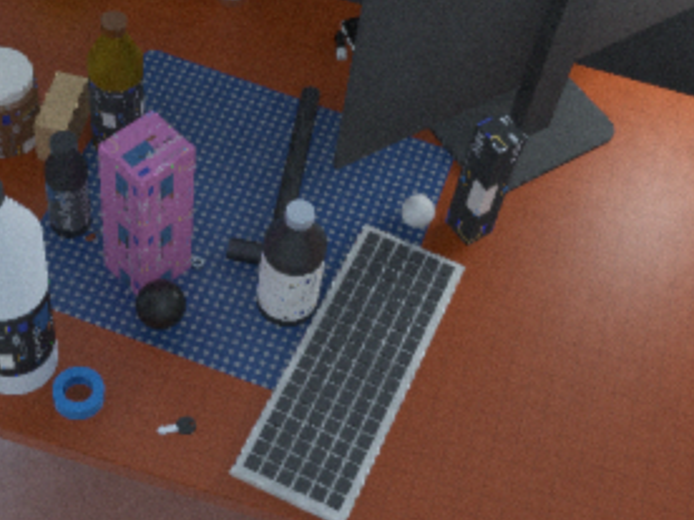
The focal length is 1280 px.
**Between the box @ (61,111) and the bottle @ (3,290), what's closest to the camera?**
the bottle

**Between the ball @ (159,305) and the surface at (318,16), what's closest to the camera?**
the ball @ (159,305)

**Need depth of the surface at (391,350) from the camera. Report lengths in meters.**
roughly 1.43 meters

